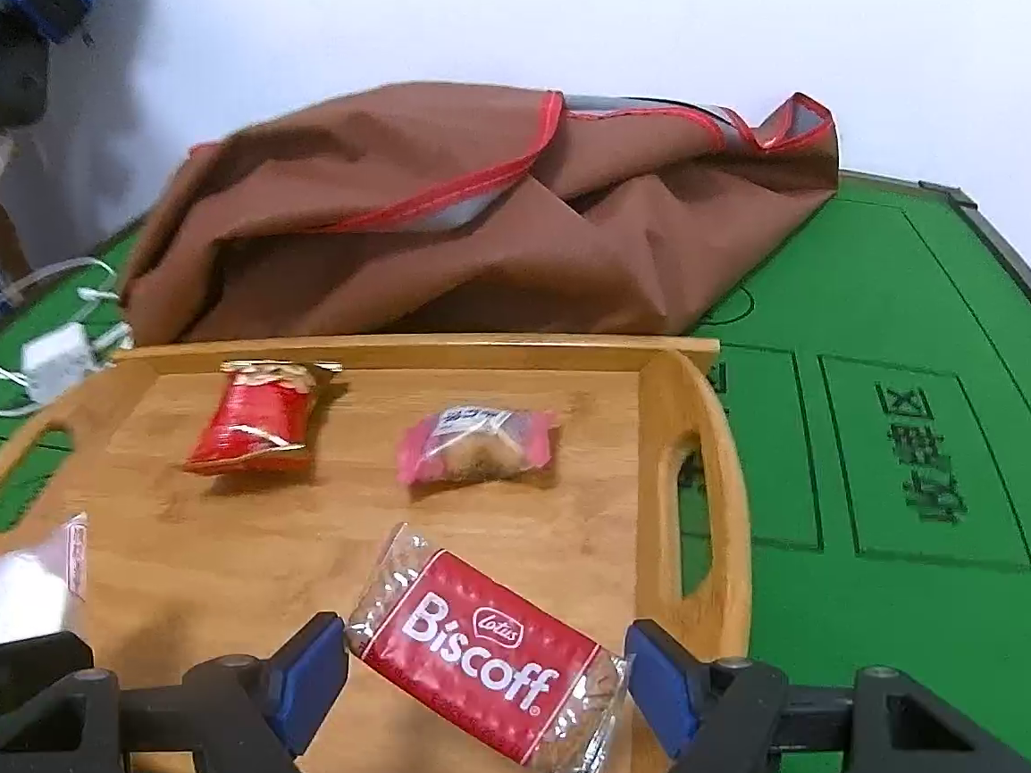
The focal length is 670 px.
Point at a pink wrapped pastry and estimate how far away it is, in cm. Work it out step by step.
Position in the image: (479, 444)
Endpoints: (399, 452), (554, 435)
Apparent size = sqrt((554 - 399)^2 + (452 - 435)^2) = 156 px
True size ≈ 6.7 cm
Distance = focal length * true size / apparent size = 670 * 6.7 / 156 = 28.8 cm
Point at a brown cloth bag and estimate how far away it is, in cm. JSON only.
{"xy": [479, 210], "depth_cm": 32.3}
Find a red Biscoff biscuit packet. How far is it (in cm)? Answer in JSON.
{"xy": [485, 658], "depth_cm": 13.5}
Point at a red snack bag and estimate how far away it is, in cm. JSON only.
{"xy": [255, 424], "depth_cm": 28.7}
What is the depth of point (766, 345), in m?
0.366
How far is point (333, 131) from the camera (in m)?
0.358
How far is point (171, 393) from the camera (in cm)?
37.5
